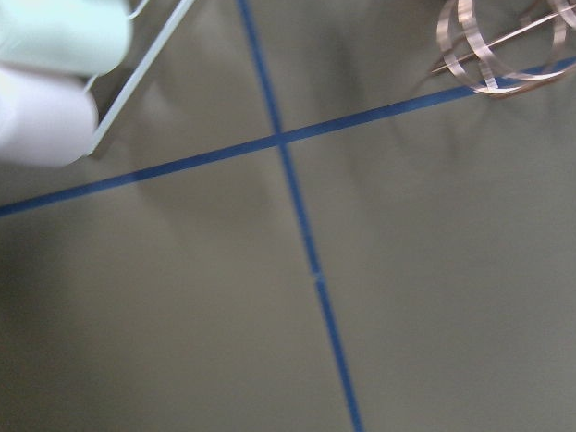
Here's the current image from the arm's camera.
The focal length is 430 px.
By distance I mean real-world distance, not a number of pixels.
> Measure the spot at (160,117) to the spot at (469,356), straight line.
approximately 14.1 in
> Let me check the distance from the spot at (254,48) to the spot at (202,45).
approximately 1.8 in
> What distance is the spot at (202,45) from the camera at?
approximately 15.0 in
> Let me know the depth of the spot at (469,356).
approximately 15.5 in
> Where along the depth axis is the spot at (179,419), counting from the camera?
approximately 16.7 in
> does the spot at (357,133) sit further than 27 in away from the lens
no
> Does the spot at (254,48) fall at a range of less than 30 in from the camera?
yes
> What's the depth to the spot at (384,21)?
approximately 14.4 in
